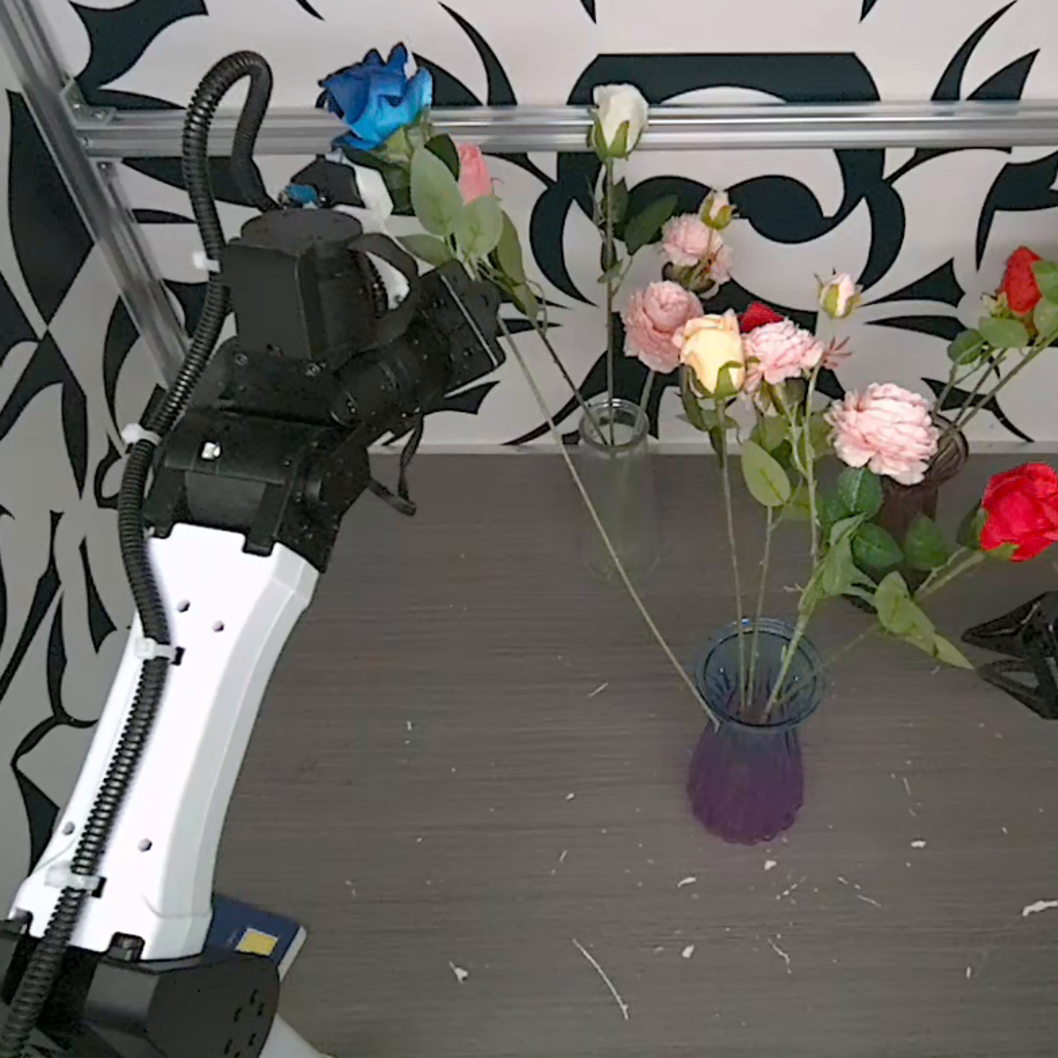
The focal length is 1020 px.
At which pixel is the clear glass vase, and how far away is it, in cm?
(618, 480), 104.7 cm
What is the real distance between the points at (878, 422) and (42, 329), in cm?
77.5
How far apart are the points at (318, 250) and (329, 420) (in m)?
0.081
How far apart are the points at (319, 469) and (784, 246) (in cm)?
72.5
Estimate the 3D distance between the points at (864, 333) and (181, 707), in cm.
90.4
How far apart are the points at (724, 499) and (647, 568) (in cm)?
38.3
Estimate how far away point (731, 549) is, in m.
0.767
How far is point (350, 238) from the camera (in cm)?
49.1
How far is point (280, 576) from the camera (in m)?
0.457
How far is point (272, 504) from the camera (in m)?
0.461
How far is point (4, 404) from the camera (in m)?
0.886
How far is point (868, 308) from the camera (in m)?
1.152
